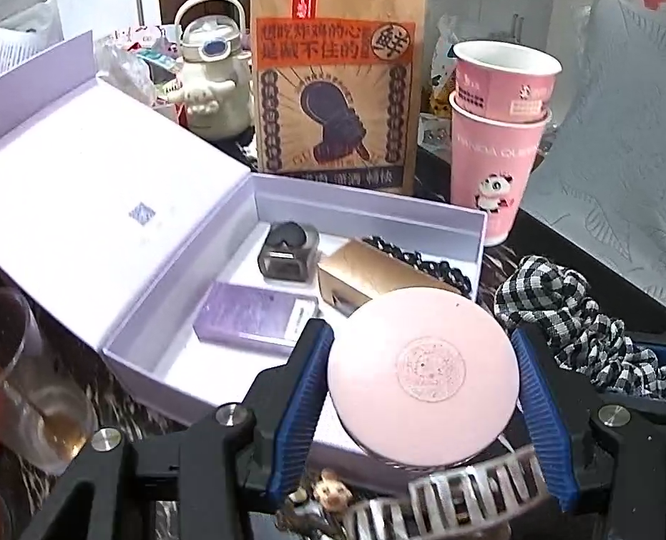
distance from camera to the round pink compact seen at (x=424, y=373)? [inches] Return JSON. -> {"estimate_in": 4.1}
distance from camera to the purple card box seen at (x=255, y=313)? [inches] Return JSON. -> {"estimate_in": 12.9}
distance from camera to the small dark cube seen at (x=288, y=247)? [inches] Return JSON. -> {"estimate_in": 14.1}
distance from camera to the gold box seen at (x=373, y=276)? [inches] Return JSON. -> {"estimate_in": 12.5}
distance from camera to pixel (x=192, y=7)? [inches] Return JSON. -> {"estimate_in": 18.3}
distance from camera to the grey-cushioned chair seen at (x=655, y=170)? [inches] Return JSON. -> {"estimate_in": 25.6}
